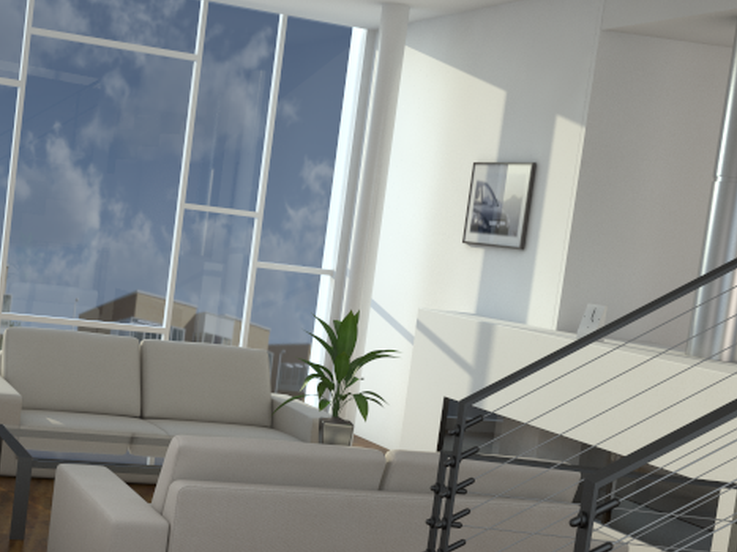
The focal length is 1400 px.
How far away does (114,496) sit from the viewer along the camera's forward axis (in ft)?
12.7

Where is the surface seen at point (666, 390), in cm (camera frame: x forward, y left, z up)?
(522, -108, -42)

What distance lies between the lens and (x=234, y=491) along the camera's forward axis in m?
3.70

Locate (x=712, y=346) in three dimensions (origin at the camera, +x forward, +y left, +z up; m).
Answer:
(5.70, -1.36, -0.28)

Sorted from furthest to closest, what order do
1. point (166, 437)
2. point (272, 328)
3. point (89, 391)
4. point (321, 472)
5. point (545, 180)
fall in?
1. point (272, 328)
2. point (545, 180)
3. point (89, 391)
4. point (166, 437)
5. point (321, 472)

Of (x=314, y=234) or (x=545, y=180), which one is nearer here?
(x=545, y=180)

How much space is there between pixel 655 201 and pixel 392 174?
2.05 m

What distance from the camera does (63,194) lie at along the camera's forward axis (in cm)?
795

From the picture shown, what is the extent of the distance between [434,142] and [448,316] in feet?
4.46

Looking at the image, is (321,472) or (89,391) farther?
(89,391)

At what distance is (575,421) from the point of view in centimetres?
571

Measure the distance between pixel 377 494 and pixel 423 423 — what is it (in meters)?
2.98

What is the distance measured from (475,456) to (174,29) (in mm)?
5565

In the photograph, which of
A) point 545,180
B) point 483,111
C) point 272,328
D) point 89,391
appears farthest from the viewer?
point 272,328

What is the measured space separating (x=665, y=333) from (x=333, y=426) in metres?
1.97

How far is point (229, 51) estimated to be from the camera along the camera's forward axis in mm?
8301

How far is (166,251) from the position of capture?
822 cm

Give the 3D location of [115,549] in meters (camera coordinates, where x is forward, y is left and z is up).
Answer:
(3.59, 0.66, -0.72)

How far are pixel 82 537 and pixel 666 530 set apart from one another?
2282 millimetres

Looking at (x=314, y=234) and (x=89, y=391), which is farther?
(x=314, y=234)

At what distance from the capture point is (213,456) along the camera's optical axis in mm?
3740

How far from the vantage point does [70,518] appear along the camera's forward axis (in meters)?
4.01

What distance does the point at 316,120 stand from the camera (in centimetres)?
857
